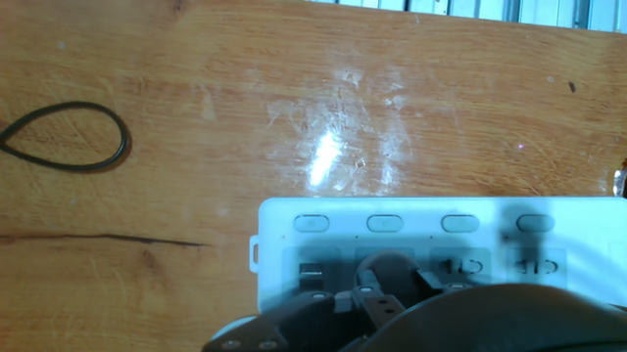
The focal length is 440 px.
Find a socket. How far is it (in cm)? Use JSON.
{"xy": [536, 264], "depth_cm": 25.0}
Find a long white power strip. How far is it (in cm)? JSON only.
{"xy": [541, 240], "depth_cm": 25.0}
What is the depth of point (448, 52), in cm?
29.0
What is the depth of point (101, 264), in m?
0.29
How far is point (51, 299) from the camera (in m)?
0.29
